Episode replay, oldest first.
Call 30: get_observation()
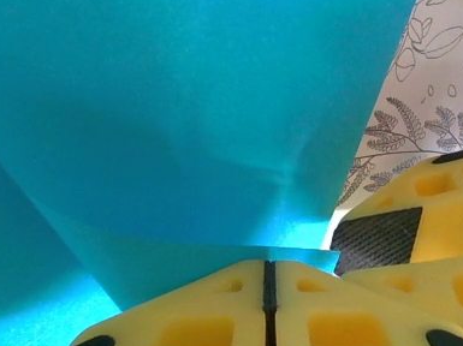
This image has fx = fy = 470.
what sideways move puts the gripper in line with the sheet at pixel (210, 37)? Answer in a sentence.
It's 0.5 inches to the left.
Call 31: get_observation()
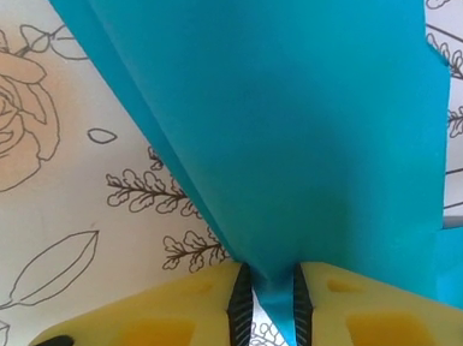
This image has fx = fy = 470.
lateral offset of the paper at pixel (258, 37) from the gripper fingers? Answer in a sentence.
It comes to 0.1 inches to the left.
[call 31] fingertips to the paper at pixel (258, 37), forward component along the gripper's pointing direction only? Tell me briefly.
0.2 inches forward.
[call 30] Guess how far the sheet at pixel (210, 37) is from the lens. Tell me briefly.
3.6 inches or so.
